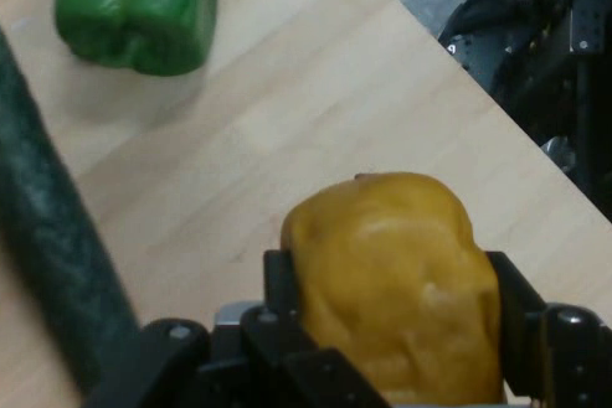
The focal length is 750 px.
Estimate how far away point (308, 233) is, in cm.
17.7
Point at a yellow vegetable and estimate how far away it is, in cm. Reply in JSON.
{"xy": [394, 285], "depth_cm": 15.9}
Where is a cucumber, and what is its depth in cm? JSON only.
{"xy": [18, 186], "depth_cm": 31.4}
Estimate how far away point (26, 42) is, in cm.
37.1
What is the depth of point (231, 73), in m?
0.368
